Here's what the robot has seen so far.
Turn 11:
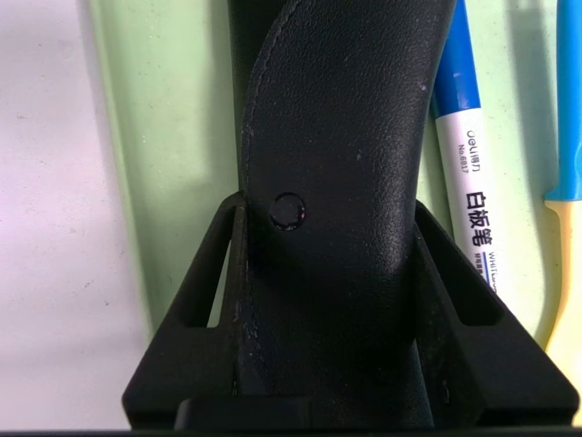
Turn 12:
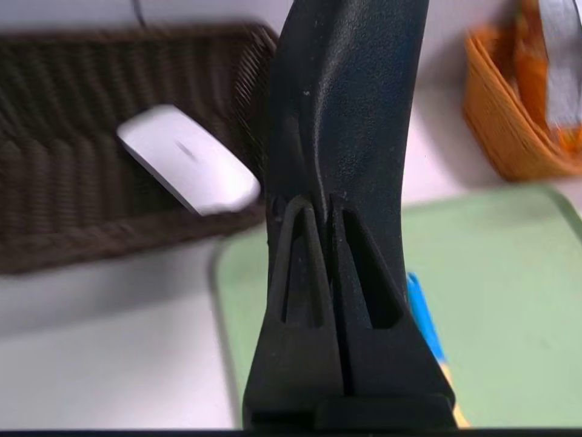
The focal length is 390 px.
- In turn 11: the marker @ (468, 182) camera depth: 137 mm.
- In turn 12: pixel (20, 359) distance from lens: 286 mm.
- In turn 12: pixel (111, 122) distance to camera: 374 mm.
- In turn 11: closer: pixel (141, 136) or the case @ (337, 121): The case @ (337, 121).
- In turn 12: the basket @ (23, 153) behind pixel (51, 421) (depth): 86 mm.
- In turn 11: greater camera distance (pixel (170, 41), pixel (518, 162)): Pixel (518, 162).
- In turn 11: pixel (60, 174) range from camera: 129 mm.
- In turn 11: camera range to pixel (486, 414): 61 mm.
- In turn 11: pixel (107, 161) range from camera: 131 mm.
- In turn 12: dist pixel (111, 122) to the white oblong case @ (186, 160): 105 mm.
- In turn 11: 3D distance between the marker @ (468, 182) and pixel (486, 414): 93 mm.
